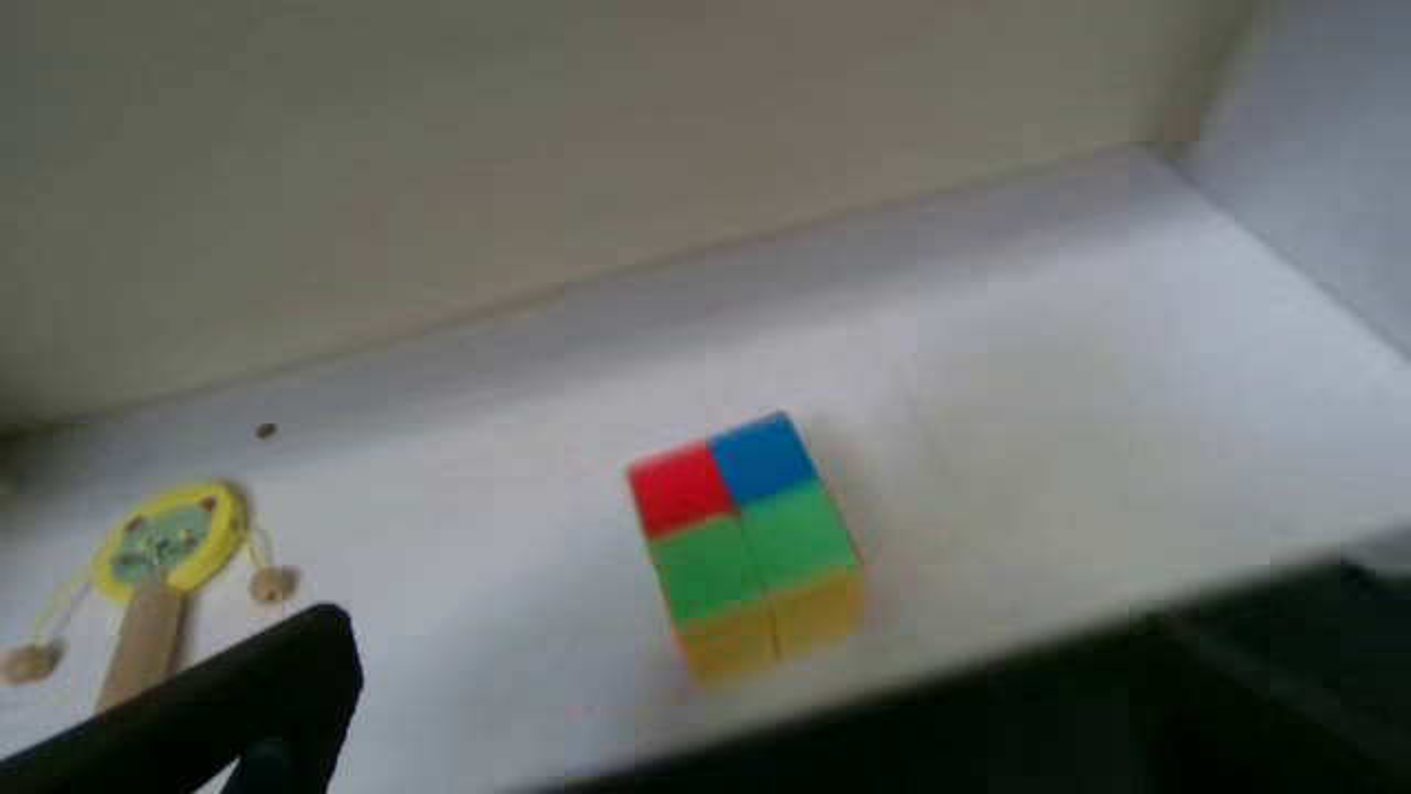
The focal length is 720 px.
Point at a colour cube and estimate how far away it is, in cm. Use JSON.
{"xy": [748, 541], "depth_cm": 19.1}
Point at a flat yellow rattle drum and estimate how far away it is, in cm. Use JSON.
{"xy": [155, 561], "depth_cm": 26.1}
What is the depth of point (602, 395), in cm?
29.6
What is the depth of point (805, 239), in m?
0.34
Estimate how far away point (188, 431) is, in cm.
31.2
